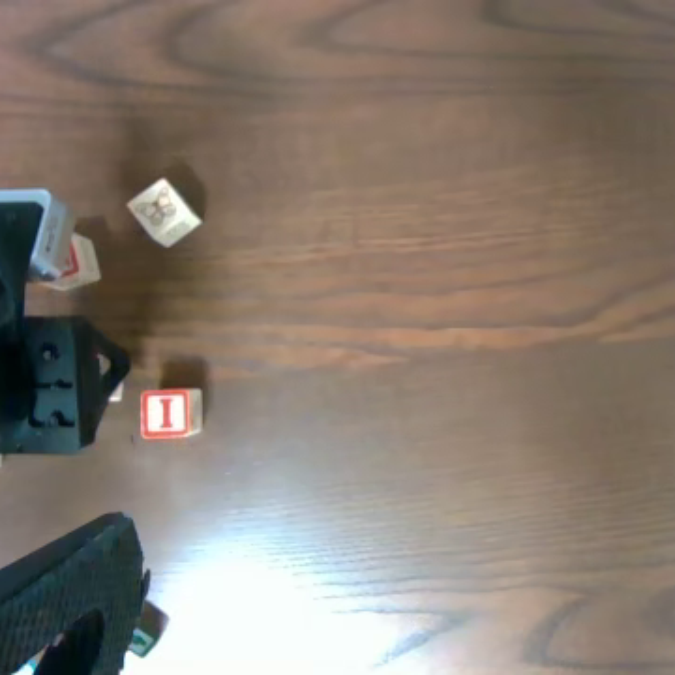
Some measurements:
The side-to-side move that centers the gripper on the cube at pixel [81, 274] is 23 centimeters to the left.
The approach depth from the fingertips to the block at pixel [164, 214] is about 32 centimeters.
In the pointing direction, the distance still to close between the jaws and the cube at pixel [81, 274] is 31 centimeters.
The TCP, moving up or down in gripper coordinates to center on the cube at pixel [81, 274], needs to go 6 centimeters down.
